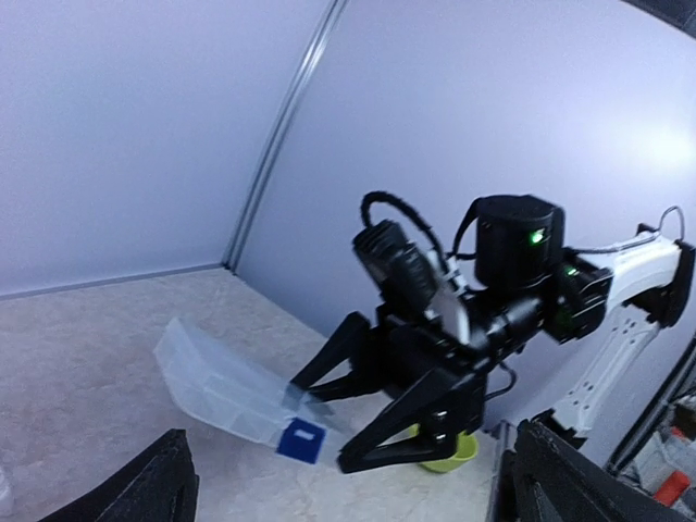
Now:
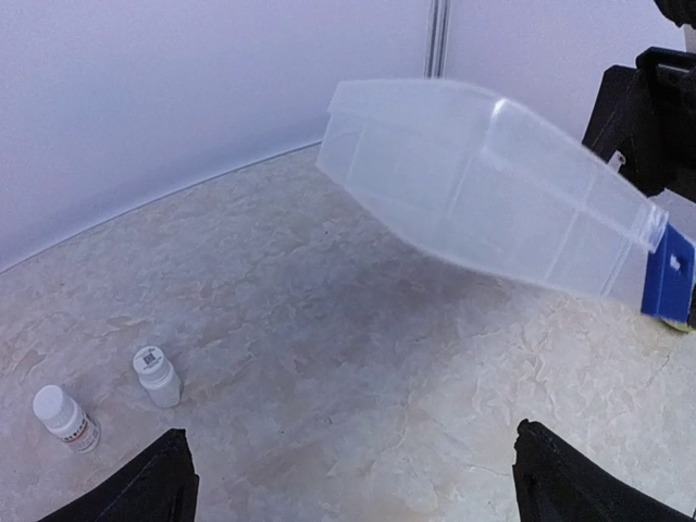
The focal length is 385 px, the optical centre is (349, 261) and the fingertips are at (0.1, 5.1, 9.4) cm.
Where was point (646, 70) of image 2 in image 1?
[379, 316]
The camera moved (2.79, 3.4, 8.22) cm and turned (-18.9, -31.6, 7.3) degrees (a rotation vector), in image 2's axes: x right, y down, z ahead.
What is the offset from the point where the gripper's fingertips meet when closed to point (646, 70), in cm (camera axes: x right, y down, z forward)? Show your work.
In image 1: (379, 316)
Lens distortion: too large to triangulate
Depth by eye ≈ 11.7 cm
Right of the camera ≈ 12.9 cm
Down from the camera ≈ -8.3 cm
From the fingertips = (right, down, depth) - fingertips = (12.9, -8.3, 11.7) - (0.1, 5.1, 9.4) = (12.8, -13.4, 2.3) cm
If I closed now, would that point be between the fingertips? no
